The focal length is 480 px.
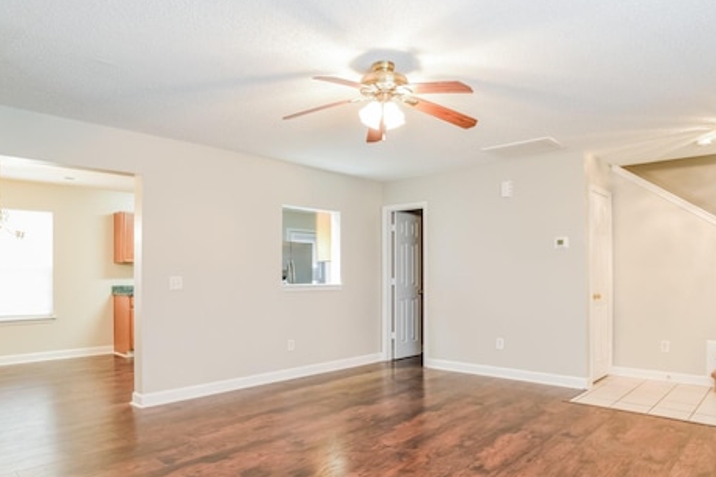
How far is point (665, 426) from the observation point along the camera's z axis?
11.8 ft

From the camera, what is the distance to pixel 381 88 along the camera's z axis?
2999 millimetres

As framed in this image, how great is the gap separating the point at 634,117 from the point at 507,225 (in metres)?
1.92

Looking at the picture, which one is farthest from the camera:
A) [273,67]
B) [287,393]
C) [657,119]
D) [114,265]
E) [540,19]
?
[114,265]

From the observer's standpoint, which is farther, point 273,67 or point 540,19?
point 273,67

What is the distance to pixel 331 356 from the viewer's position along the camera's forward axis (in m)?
5.97

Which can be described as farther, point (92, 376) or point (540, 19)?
point (92, 376)

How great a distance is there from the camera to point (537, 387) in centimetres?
491

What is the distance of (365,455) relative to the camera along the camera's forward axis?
3.08 metres

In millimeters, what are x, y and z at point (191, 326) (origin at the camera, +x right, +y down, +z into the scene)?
(-1622, 870, 4707)

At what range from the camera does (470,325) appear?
5794 millimetres

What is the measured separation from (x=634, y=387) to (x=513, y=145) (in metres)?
2.79

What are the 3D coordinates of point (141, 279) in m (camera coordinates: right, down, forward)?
(-1.96, 0.39, 4.42)

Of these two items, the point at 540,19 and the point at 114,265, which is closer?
the point at 540,19

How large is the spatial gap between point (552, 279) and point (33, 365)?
6639 mm

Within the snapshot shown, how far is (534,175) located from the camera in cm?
533

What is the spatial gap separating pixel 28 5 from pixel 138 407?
3.28 m

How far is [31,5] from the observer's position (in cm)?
235

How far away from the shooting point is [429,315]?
619 centimetres

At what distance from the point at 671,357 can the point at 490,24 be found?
452 centimetres

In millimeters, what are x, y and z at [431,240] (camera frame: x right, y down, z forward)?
(955, 44, 6236)

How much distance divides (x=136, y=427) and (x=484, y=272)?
3.94 meters

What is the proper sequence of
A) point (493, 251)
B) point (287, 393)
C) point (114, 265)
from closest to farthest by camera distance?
point (287, 393)
point (493, 251)
point (114, 265)
